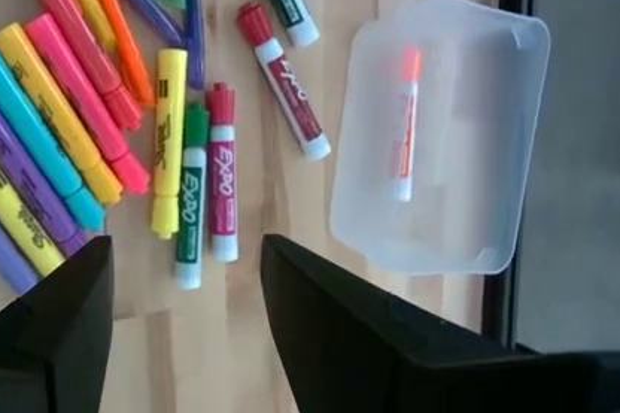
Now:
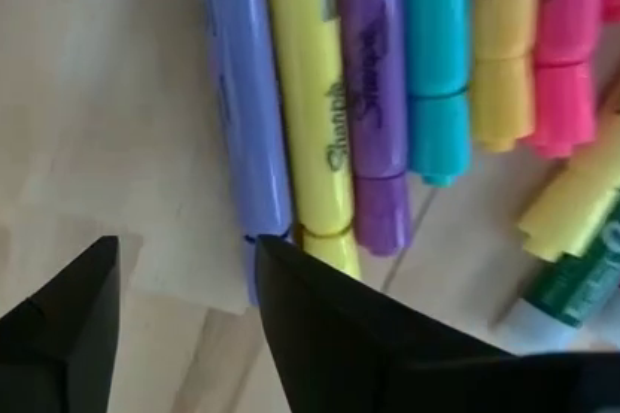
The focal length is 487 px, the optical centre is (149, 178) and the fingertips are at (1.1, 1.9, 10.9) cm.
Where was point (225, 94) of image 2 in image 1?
out of view
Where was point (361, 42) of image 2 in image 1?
[24, 188]
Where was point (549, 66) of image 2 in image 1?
[114, 160]
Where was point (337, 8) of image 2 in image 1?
[6, 179]
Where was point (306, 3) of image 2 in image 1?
out of view
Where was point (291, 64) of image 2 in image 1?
out of view
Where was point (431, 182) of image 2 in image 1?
[94, 230]
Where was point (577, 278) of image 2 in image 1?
[185, 240]
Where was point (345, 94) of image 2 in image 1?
[29, 212]
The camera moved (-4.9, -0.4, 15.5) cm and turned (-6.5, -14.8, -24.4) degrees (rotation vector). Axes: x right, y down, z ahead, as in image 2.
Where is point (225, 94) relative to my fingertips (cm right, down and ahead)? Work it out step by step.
Same point in image 1: out of view, so can't triangulate
Estimated depth ≈ 13.9 cm
Right of the camera = (x - centre x) × depth / focal length = (225 - 149) × 13.9 / 487 = 2.2 cm
Down from the camera = (y - centre y) × depth / focal length = (94 - 178) × 13.9 / 487 = -2.4 cm
From the fingertips = (right, down, depth) - fingertips = (2.2, -2.4, 13.9) - (1.1, 1.9, 10.9) = (1.1, -4.3, 3.0) cm
Would closing now pinch that exact spot? no
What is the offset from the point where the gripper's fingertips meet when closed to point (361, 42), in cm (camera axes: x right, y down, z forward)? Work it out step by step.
Same point in image 1: (24, 188)
Lens distortion: small
Corrected for the turn = (24, 188) rotated by (6.5, 14.8, 24.4) degrees = (167, 109)
Shift in x = 167 - 361 = -194 px
Pixels from centre = 167 - 149 = 18 px
Depth = (focal length × move right - pixels from centre × move ahead) / shift = (487 × (-4.9) - 18 × 15.5) / (-194) = (-2386.3 - 279) / (-194) = -2665.3 / (-194) = 13.7 cm
Right of the camera = (x - centre x) × depth / focal length = (361 - 149) × 13.7 / 487 = 6.0 cm
Down from the camera = (y - centre y) × depth / focal length = (42 - 178) × 13.7 / 487 = -3.8 cm
From the fingertips = (right, down, depth) - fingertips = (6.0, -3.8, 13.7) - (1.1, 1.9, 10.9) = (4.9, -5.7, 2.8) cm
Would closing now pinch that exact spot? no
